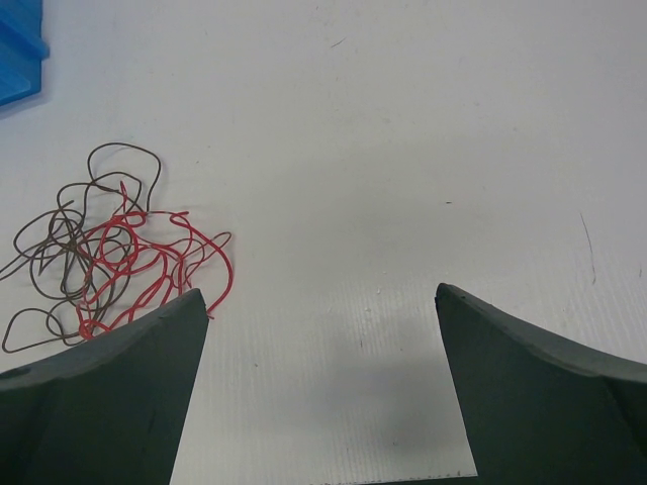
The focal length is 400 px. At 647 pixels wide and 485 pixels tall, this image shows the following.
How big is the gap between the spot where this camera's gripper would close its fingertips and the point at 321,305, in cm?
14.4

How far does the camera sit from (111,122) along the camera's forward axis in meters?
0.375

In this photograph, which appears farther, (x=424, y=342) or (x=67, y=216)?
(x=67, y=216)

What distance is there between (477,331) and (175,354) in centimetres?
8.8

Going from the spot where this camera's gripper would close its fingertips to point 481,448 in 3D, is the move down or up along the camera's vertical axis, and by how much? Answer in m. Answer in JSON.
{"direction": "down", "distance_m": 0.039}

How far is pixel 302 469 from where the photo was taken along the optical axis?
0.265 meters

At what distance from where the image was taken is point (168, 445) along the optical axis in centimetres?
11.2

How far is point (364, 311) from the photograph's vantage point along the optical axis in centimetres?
28.3

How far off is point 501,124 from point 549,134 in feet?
0.112

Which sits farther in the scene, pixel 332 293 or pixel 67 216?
pixel 67 216

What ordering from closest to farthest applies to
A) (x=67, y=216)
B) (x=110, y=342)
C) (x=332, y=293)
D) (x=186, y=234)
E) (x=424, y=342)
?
1. (x=110, y=342)
2. (x=424, y=342)
3. (x=332, y=293)
4. (x=186, y=234)
5. (x=67, y=216)

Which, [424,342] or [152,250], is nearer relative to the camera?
[424,342]

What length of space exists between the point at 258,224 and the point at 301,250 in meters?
0.043

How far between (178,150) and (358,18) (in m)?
0.199

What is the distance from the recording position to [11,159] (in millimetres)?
390

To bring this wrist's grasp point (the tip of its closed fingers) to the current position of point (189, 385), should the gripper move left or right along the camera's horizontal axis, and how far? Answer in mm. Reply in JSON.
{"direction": "left", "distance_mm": 43}

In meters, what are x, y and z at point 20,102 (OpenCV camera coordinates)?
(-0.317, -0.151, 0.407)

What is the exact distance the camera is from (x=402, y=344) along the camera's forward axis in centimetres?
27.3

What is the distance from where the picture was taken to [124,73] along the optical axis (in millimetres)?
388

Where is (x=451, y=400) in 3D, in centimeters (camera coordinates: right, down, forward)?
(8.3, 10.1, 25.8)

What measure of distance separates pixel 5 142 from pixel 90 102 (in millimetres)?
100

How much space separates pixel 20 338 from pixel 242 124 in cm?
26.6

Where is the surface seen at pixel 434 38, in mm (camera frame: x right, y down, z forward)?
(92, -175, 328)

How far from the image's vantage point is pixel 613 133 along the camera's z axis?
279 millimetres

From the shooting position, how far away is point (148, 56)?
1.273 ft

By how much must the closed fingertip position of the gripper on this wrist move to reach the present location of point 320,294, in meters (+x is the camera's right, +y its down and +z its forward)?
(-0.001, 0.017, 0.144)

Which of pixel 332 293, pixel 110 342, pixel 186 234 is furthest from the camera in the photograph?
pixel 186 234
